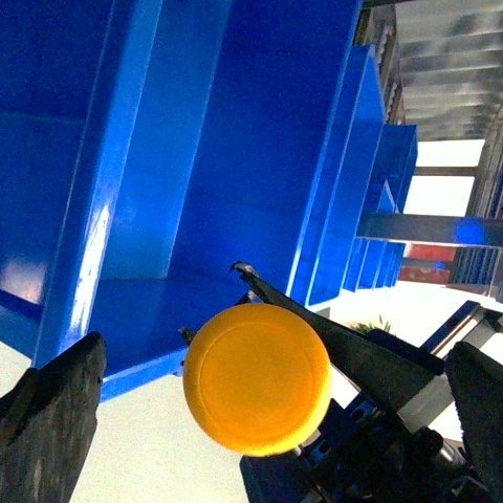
Gripper tips nearest to the blue bin near (x=110, y=167) or the yellow button?

The yellow button.

